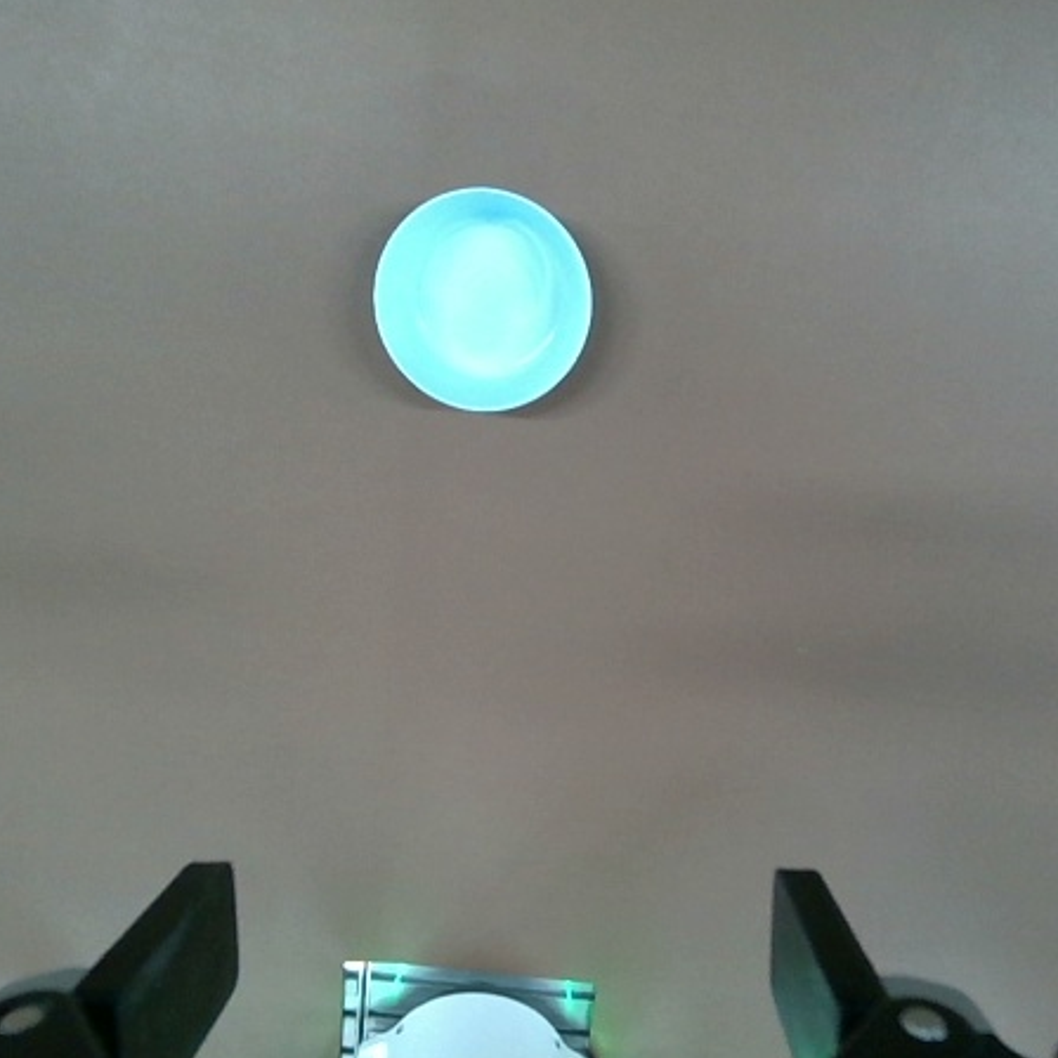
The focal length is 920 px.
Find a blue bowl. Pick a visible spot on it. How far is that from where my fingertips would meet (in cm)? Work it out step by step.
Where the fingertips would meet: at (512, 889), depth ≈ 16.4 cm
Blue bowl: at (480, 301), depth ≈ 54.2 cm
Ahead = object depth - fingertip depth = 54.2 - 16.4 = 37.8 cm
Right of the fingertips ≈ -4.4 cm
Down from the fingertips ≈ -21.1 cm
Total distance = sqrt(ahead^2 + right^2 + down^2) = sqrt(37.8^2 + (-4.4)^2 + (-21.1)^2) = 43.5 cm
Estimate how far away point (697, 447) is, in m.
0.571
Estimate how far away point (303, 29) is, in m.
0.496
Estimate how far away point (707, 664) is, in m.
0.618
